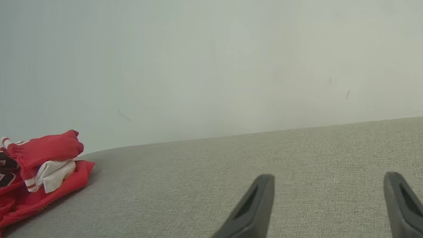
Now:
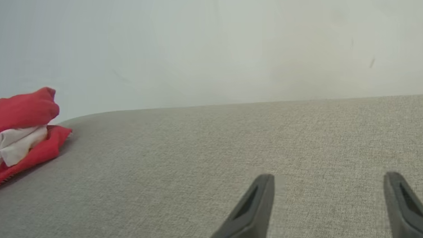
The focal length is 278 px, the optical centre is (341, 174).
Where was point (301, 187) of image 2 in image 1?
[296, 192]
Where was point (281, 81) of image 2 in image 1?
[270, 114]
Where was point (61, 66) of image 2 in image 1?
[67, 108]
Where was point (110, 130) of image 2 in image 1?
[129, 162]
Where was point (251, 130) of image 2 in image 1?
[252, 155]
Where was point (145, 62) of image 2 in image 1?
[149, 102]
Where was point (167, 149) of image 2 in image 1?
[186, 174]
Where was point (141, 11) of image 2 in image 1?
[146, 60]
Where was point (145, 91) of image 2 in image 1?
[147, 128]
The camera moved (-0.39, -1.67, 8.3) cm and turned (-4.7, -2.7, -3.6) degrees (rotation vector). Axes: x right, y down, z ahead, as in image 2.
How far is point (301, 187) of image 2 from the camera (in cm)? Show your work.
In image 1: (296, 192)
Lens distortion: small
With the camera's turn undone = (296, 192) rotated by (4.7, 2.7, 3.6) degrees = (309, 167)
Disparity in y = 167 - 187 = -20 px
Pixels from centre = 167 - 174 = -7 px
Depth = (focal length * move down - pixels from centre * move ahead) / disparity = (278 * (-1.67) - (-7) * 8.3) / (-20) = (-464.26 - (-58.1)) / (-20) = -406.16 / (-20) = 20.3 cm
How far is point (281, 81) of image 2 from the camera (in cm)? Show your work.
In image 1: (270, 114)
Lens distortion: small
With the camera's turn undone = (270, 114) rotated by (4.7, 2.7, 3.6) degrees = (287, 86)
Disparity in x = 287 - 281 = 6 px, too small to triangulate
Depth by eye: about 52.0 cm
